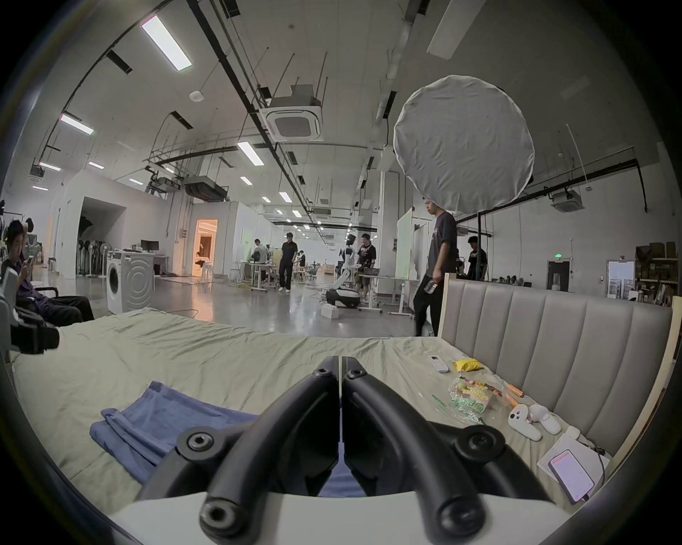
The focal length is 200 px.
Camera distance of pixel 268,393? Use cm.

48.8cm

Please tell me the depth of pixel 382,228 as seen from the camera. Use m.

5.957m

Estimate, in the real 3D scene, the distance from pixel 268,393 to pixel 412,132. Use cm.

139.5cm

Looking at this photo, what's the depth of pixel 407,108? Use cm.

85.2cm

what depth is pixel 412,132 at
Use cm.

93.8cm

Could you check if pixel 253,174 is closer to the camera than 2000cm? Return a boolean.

True

